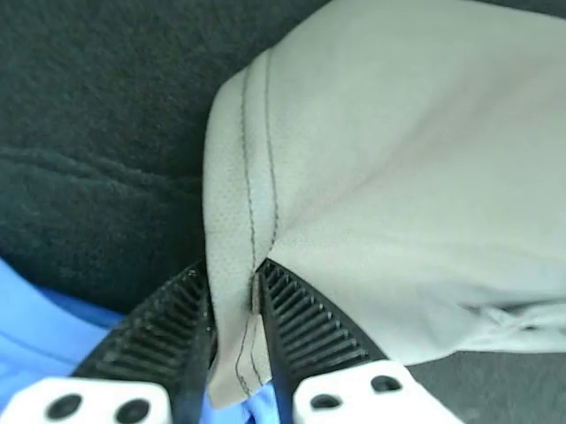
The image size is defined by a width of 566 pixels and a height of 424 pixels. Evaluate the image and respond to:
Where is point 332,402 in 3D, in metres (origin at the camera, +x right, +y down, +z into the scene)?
(0.011, 0.037, 0.076)

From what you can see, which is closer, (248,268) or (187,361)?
(187,361)

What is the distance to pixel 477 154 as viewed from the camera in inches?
5.61

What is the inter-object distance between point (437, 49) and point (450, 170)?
1.64 inches

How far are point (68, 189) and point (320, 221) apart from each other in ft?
0.313

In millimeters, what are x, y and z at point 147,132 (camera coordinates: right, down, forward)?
(-45, -26, 145)

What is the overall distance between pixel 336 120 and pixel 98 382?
101mm

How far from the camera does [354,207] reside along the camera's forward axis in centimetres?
14.0

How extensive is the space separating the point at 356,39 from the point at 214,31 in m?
0.047

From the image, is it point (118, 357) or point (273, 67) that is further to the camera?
point (273, 67)

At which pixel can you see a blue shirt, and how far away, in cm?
(35, 327), 13.8 cm

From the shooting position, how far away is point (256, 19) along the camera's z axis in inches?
5.30

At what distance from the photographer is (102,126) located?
14.4cm

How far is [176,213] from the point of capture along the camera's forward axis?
156mm

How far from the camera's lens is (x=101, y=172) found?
0.150 m

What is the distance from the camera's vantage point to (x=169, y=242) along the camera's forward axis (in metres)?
0.161

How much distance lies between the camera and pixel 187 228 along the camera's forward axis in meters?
0.159
